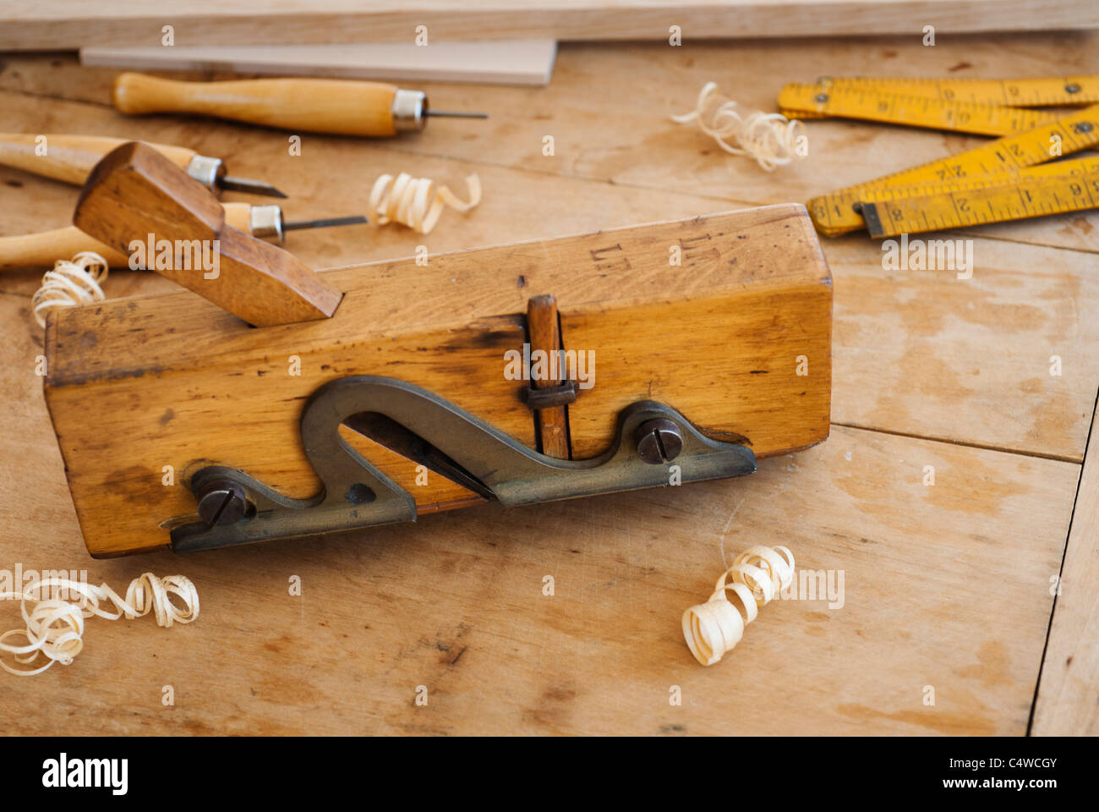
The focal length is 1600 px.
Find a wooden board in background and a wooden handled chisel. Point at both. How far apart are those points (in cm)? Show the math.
Wooden board in background: at (351, 59), depth: about 65.0 cm
Wooden handled chisel: at (284, 102), depth: about 62.3 cm
Offset across the image: about 3.2 cm
Depth offset = 65.0 - 62.3 = 2.7 cm
Total distance = sqrt(offset across the image^2 + depth offset^2) = sqrt(3.2^2 + 2.7^2) = 4.2 cm
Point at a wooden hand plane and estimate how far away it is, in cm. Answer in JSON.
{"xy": [440, 382], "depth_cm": 48.3}
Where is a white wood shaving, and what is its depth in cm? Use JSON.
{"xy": [746, 128], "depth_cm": 62.0}
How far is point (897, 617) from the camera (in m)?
0.49
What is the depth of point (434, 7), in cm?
65.0
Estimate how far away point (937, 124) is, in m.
0.62
